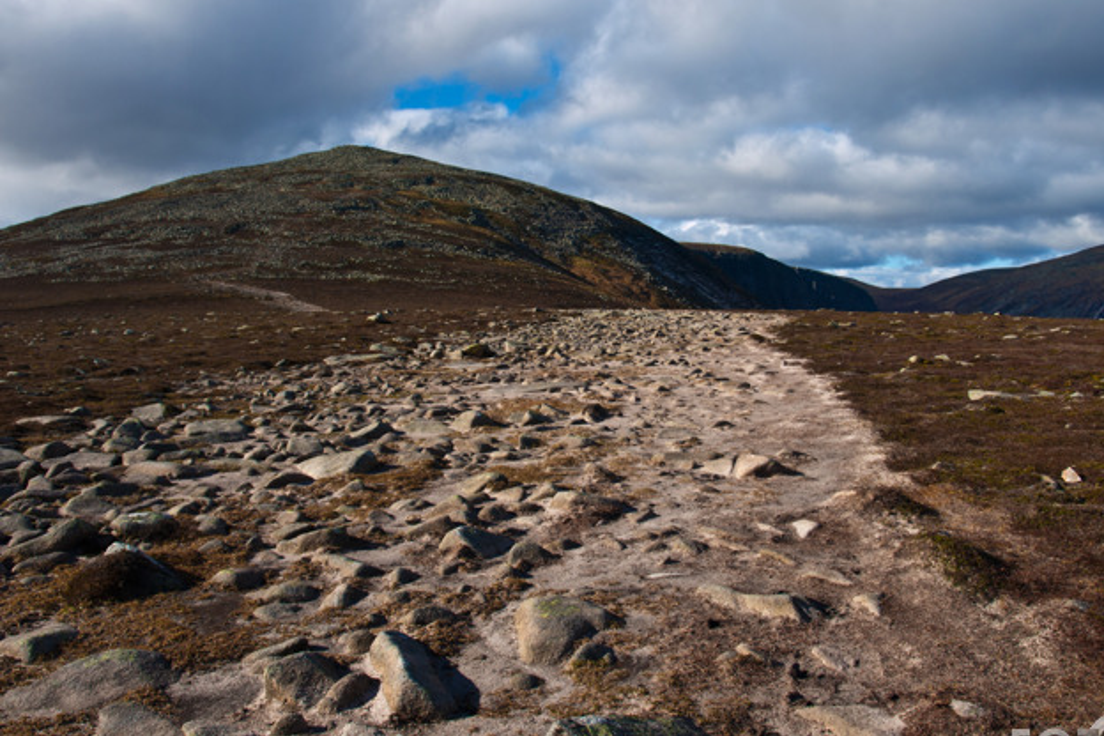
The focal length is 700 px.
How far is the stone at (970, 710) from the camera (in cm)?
500.8
